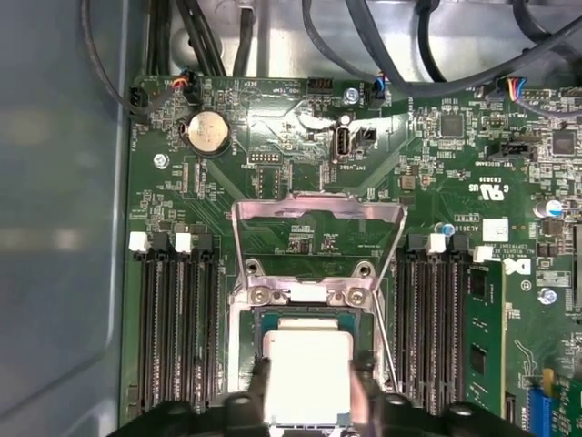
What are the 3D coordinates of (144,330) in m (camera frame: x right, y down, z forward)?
(-0.071, 0.052, 0.174)

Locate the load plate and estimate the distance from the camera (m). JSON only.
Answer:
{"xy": [318, 215], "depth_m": 0.180}

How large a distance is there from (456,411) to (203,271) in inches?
4.77

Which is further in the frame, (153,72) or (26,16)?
(153,72)

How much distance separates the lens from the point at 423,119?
18.3cm

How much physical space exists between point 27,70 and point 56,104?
0.016 metres

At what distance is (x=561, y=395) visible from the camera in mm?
162

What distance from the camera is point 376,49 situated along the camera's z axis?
140mm

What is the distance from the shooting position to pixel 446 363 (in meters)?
0.175

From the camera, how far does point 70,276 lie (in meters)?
0.137

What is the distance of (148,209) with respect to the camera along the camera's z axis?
17.9 centimetres

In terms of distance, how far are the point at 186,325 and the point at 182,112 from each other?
0.106 m

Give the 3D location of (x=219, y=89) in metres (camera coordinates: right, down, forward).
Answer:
(-0.036, -0.068, 0.182)

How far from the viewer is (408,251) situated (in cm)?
17.3

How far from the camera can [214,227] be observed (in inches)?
7.06

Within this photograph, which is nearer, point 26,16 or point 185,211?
point 26,16

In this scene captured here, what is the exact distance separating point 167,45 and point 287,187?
0.350ft

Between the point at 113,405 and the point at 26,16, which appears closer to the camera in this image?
the point at 26,16

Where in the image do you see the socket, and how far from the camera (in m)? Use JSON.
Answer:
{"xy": [309, 293], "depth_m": 0.173}
